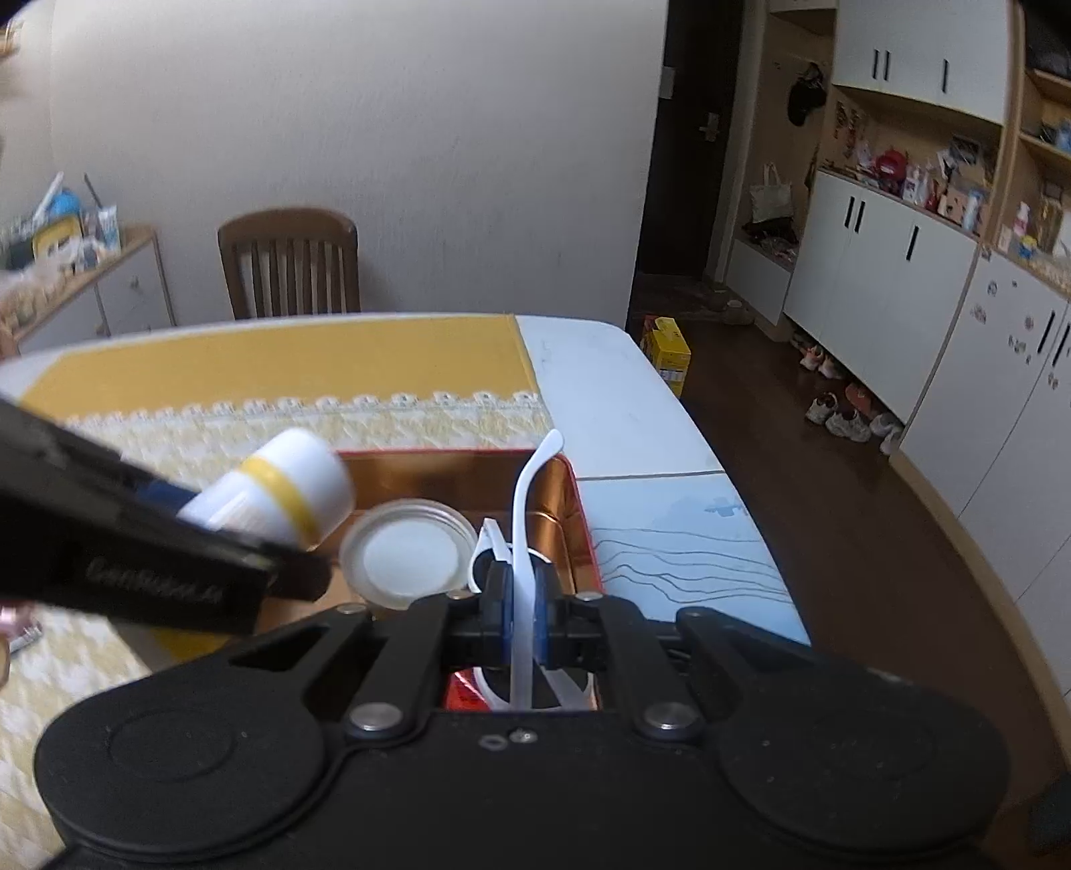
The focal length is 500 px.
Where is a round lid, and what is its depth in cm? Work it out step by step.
Position in the image: (407, 551)
Edge pixels: (343, 574), (472, 528)
Size in the image = sqrt((472 - 343)**2 + (574 - 528)**2) = 137 px
True size ~ 7.5 cm
Depth = focal length * true size / size in the image = 500 * 7.5 / 137 = 27.4 cm
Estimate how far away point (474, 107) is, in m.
0.935
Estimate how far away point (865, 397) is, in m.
1.821
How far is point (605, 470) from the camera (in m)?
0.374
